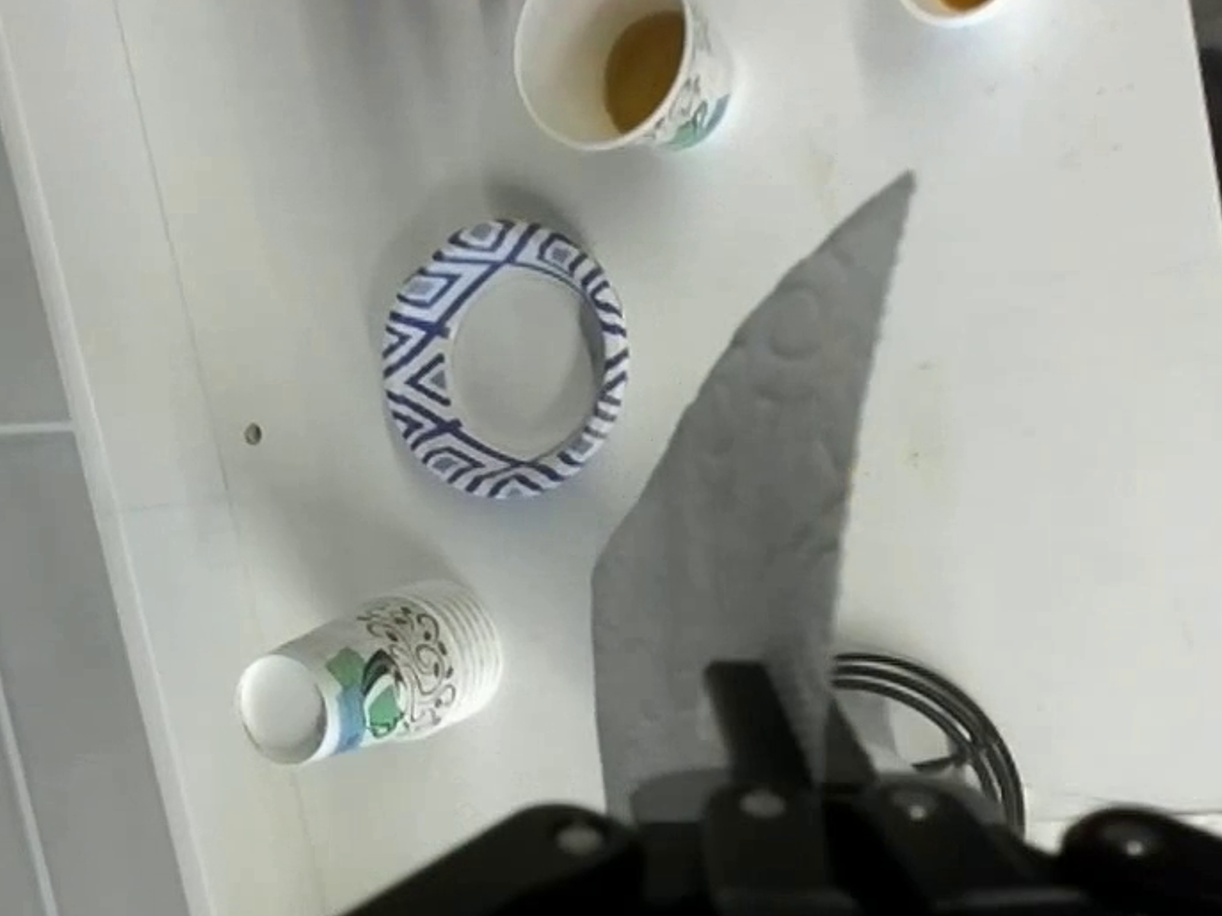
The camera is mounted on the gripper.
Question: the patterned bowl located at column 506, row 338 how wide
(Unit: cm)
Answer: about 15.1 centimetres

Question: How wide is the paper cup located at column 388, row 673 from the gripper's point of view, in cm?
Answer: about 7.3 centimetres

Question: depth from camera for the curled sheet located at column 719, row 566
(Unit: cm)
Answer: about 18.0 centimetres

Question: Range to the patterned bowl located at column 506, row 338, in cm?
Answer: about 74.5 centimetres

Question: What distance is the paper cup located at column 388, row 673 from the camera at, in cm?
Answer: about 69.8 centimetres

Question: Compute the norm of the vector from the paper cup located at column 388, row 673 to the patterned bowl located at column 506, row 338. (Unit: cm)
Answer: about 20.5 centimetres

